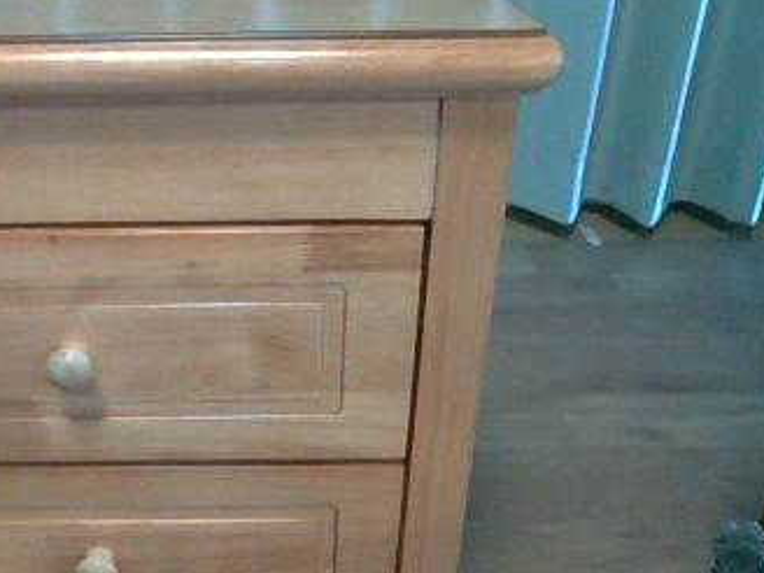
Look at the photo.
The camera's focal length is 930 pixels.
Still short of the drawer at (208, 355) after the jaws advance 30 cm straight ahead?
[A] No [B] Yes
[B] Yes
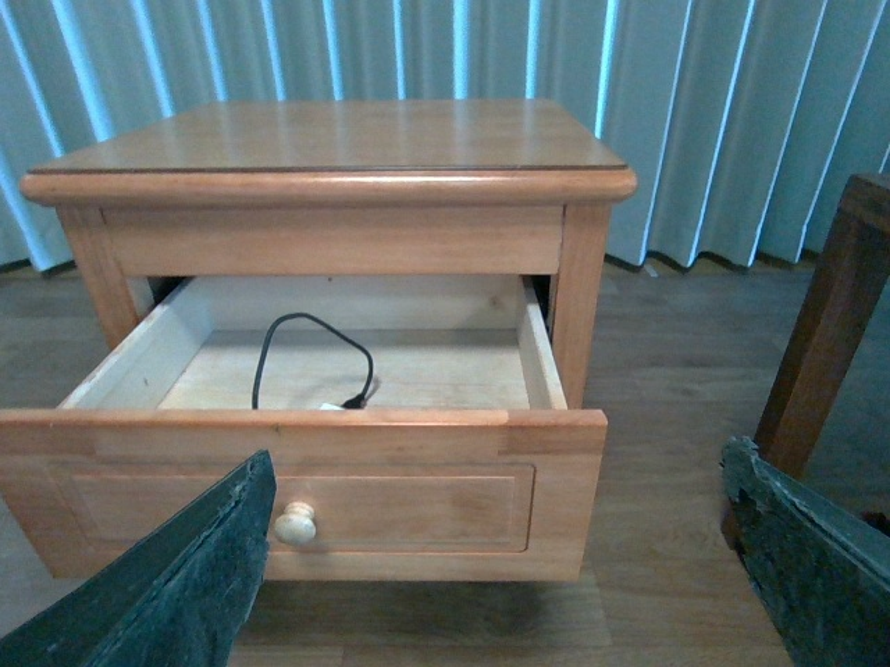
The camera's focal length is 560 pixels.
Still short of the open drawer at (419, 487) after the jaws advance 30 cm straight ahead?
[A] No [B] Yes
[A] No
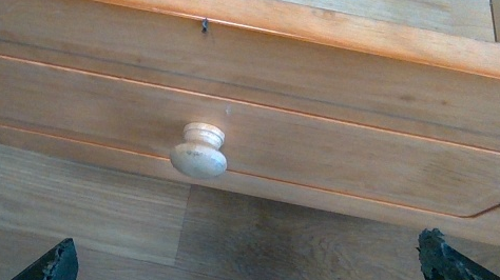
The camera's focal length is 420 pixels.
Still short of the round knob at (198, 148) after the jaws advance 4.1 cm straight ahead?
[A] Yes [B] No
[A] Yes
